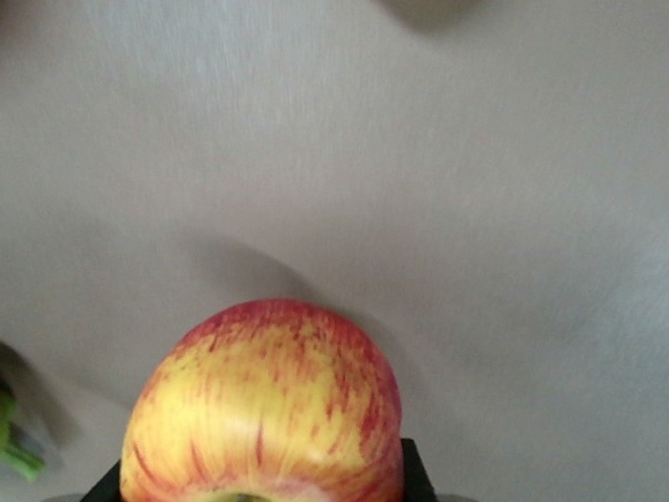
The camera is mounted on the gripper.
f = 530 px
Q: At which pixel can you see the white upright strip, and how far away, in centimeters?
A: No white upright strip visible
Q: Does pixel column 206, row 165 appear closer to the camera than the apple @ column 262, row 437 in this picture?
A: Nope
